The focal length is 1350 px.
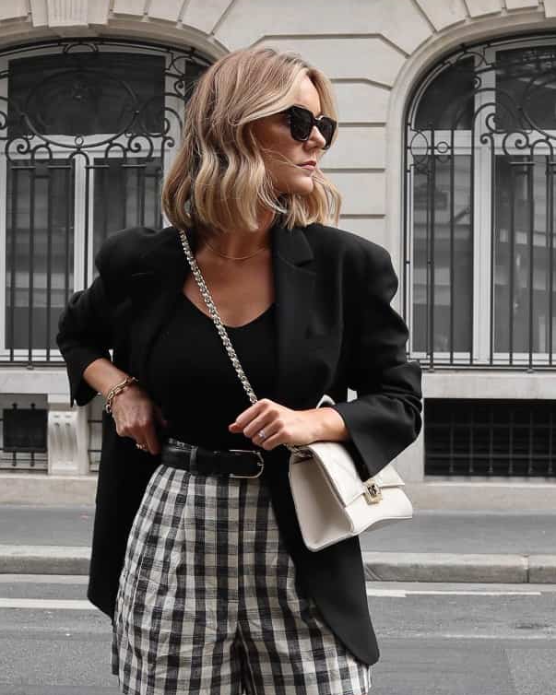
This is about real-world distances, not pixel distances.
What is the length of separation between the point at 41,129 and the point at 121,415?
1034 cm

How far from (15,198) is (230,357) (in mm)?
10397

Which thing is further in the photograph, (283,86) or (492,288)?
(492,288)

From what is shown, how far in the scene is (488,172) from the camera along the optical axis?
39.5 ft

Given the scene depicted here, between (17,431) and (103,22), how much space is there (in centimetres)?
379

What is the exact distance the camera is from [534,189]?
39.6 feet

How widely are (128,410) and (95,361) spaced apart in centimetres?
19

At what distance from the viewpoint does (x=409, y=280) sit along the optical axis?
12.1m

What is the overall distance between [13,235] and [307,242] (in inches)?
406

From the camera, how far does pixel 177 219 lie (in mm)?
2490

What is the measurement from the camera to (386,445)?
237 centimetres

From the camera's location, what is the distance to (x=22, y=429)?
12418 mm

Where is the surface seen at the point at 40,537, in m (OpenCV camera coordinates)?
(-1.74, 1.39, 9.79)

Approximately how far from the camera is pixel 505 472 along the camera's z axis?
473 inches

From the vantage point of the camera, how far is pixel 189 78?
12323 mm

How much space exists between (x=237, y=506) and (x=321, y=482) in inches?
6.3

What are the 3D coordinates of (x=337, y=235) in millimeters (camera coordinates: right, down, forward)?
(109, -204, 2459)

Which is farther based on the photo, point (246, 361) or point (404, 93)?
point (404, 93)

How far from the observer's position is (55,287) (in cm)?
1247

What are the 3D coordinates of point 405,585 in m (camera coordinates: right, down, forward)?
(0.81, 1.51, 8.52)
